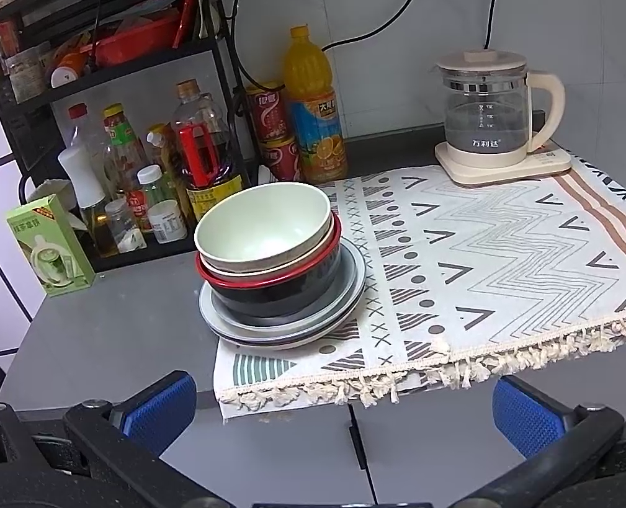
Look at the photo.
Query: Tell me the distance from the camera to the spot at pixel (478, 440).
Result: 58 centimetres
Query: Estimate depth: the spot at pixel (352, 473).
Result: 60 centimetres
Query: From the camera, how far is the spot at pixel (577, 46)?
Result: 76 centimetres
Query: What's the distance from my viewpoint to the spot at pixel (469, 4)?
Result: 72 centimetres
